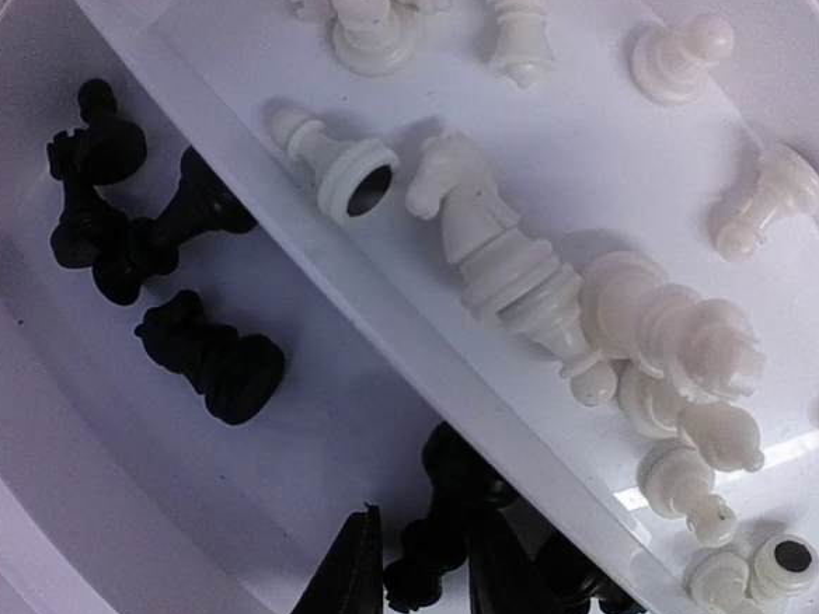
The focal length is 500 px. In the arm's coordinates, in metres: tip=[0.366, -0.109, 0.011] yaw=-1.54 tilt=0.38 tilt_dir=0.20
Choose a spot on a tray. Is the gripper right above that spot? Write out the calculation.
Tray: at (52, 481)
Where the gripper would land: (424, 530)
Offset right in the image ≈ -0.078 m
Offset up in the image ≈ 0.011 m
Image right, in the arm's axes = (cos(yaw), sin(yaw)) = (cos(-1.54), sin(-1.54)) = (0.031, -1.000)
Image up, in the arm's axes = (-sin(yaw), cos(yaw)) = (1.000, 0.031)
Move = offset right × image right + offset up × image up = -0.078 × (0.031, -1.000) + 0.011 × (1.000, 0.031) = (0.009, 0.078) m
Target = tip + move = (0.366, -0.109) + (0.009, 0.078) = (0.375, -0.031) m
Distance to move = √(0.009² + 0.078²) = 0.079 m
Lined up (within 0.02 m)? 0.079 ≥ 0.02, so no
